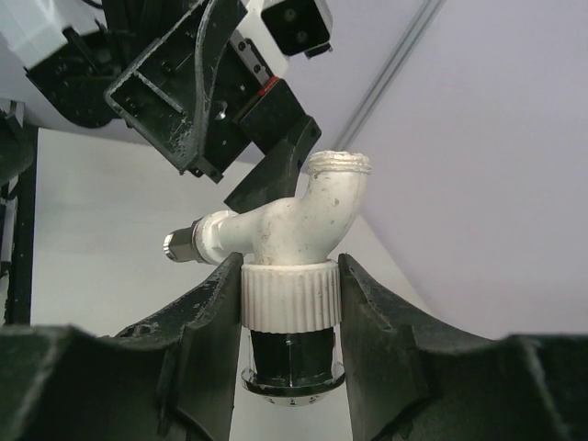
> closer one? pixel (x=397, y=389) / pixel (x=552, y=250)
pixel (x=397, y=389)
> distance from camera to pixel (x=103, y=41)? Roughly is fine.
0.31 meters
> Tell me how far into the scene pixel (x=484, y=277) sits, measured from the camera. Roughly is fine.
0.71 meters
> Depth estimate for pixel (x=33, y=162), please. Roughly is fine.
0.55 meters
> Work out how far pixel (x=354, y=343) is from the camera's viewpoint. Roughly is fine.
0.10 meters
